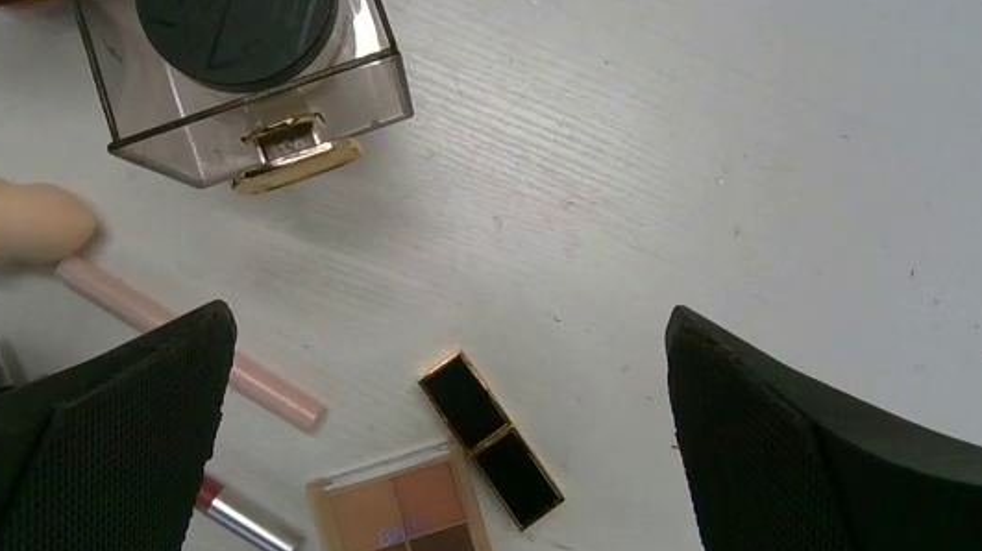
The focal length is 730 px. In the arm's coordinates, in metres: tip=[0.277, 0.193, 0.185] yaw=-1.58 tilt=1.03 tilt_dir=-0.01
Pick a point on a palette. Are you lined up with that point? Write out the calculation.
Palette: at (405, 540)
Where the gripper would land if lowered straight down: (463, 335)
Error right in the picture ≈ -0.023 m
Error up in the picture ≈ -0.086 m
Picture right, in the arm's axes = (cos(yaw), sin(yaw)) = (cos(-1.58), sin(-1.58)) = (-0.009, -1.000)
Picture up, in the arm's axes = (-sin(yaw), cos(yaw)) = (1.000, -0.009)
Move = error right · picture right + error up · picture up = -0.023 · (-0.009, -1.000) + (-0.086) · (1.000, -0.009) = (-0.086, 0.024) m
New position = tip + move = (0.277, 0.193) + (-0.086, 0.024) = (0.191, 0.217) m
Length of the move = √((-0.086)² + 0.024²) = 0.089 m
Lined up (within 0.02 m)? 0.089 ≥ 0.02, so no
